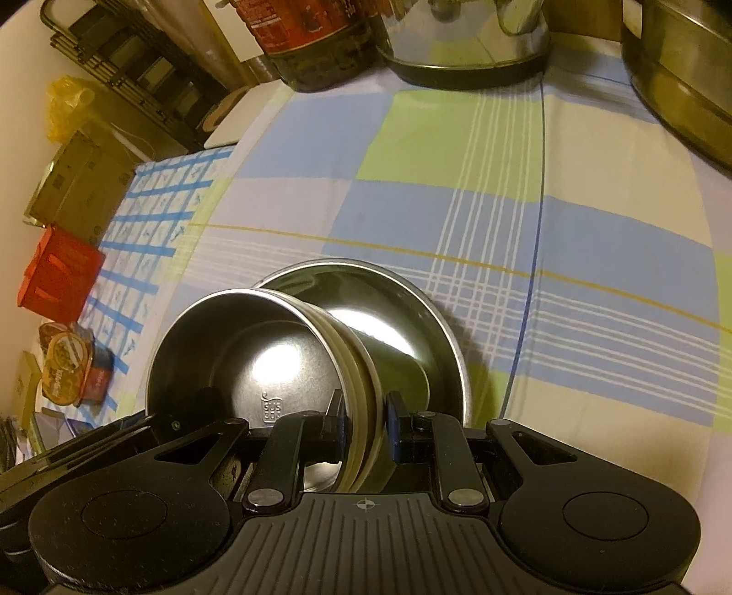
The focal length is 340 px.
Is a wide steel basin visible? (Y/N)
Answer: Y
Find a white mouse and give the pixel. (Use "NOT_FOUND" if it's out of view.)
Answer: NOT_FOUND
